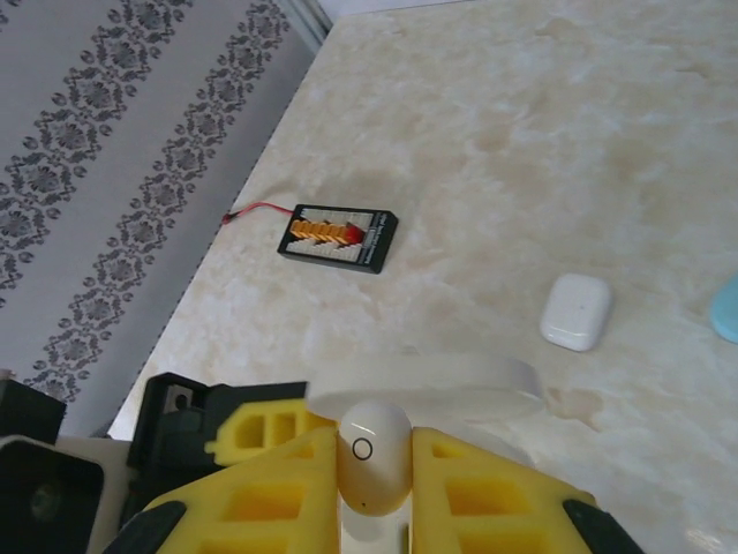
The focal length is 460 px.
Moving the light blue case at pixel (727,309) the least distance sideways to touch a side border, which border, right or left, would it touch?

right

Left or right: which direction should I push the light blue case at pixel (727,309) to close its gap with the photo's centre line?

left

